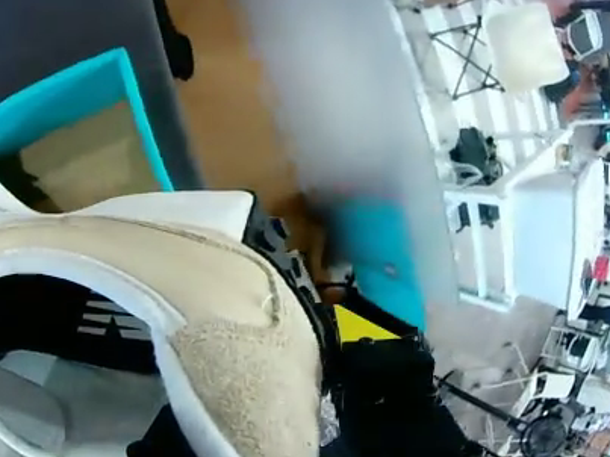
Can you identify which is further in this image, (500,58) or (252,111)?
(500,58)

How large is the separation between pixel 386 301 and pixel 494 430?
3.377 metres

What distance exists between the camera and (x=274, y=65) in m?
1.017

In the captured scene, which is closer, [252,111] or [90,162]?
[90,162]

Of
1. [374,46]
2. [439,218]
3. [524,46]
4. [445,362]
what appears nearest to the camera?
[374,46]

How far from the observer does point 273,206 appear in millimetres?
1194

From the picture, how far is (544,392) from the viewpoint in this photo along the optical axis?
2087mm

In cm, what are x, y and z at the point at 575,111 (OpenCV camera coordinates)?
(342.8, -134.0, 271.5)

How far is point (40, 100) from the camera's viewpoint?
7.30 inches

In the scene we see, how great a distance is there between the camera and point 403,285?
915 millimetres

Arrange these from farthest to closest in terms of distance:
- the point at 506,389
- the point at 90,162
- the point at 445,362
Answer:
1. the point at 506,389
2. the point at 445,362
3. the point at 90,162

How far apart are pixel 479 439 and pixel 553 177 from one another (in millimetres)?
3546

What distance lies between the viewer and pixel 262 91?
1111 millimetres

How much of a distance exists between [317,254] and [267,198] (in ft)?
0.936

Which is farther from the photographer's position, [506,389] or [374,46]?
[506,389]

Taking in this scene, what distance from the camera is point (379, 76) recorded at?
61.1 cm

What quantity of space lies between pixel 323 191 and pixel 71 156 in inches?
35.04

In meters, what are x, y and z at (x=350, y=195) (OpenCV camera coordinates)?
(0.139, -0.099, 0.965)

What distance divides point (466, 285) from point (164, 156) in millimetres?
1008

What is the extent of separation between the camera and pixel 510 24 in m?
1.177

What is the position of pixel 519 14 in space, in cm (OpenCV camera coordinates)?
(118.2, -111.5, 113.4)

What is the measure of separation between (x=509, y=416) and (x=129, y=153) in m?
2.484

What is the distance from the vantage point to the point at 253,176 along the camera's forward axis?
114.8 cm
